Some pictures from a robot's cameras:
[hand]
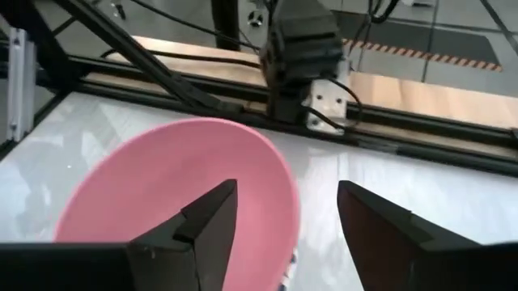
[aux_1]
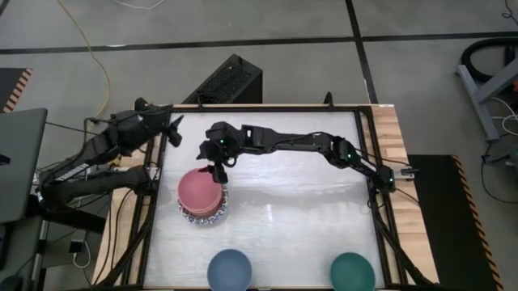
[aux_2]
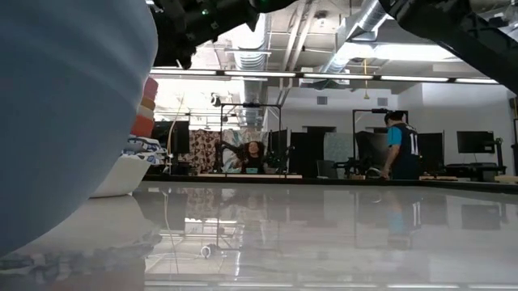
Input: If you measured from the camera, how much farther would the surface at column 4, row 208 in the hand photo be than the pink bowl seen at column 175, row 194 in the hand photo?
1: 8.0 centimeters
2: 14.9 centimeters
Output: 1: 8.0 centimeters
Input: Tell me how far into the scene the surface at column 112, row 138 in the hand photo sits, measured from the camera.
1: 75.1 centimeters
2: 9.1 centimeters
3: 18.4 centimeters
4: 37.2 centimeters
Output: 4: 37.2 centimeters
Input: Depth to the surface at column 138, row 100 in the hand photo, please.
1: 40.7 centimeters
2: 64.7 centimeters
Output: 1: 40.7 centimeters
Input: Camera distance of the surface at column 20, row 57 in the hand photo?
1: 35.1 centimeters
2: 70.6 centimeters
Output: 1: 35.1 centimeters
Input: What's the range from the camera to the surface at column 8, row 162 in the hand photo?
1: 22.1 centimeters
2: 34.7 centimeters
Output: 2: 34.7 centimeters
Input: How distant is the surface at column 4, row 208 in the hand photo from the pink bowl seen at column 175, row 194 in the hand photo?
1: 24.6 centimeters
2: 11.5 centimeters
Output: 1: 24.6 centimeters
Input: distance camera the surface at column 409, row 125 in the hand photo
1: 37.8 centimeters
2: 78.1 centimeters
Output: 1: 37.8 centimeters
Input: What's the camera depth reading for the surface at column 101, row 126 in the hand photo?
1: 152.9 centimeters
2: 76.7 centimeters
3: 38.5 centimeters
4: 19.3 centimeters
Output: 3: 38.5 centimeters
